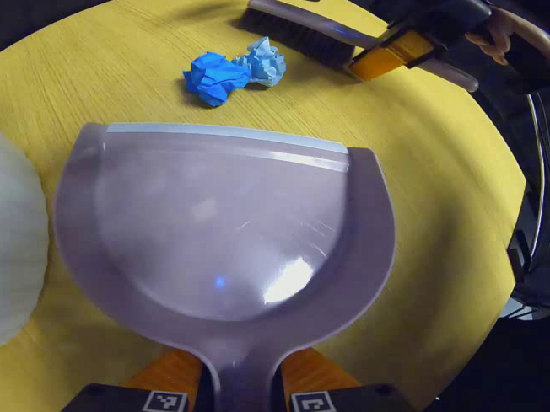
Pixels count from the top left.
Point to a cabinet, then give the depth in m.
This image doesn't seem to have a cabinet in it.

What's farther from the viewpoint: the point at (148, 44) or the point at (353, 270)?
the point at (148, 44)

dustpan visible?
yes

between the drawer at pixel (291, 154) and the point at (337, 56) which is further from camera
I can't see the drawer here.

